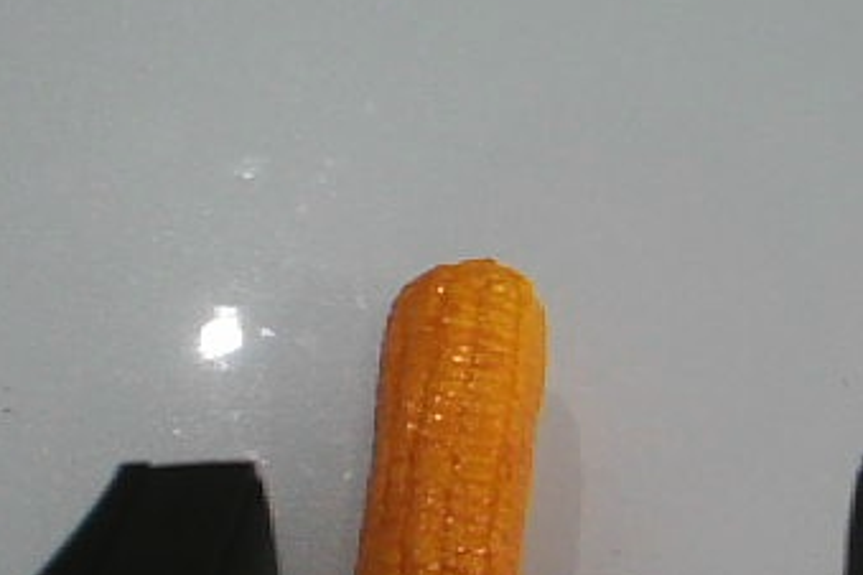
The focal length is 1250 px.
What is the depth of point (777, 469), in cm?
35.1
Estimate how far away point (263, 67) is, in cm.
43.6
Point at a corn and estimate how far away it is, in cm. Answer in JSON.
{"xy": [464, 352], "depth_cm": 32.0}
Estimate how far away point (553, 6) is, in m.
0.456
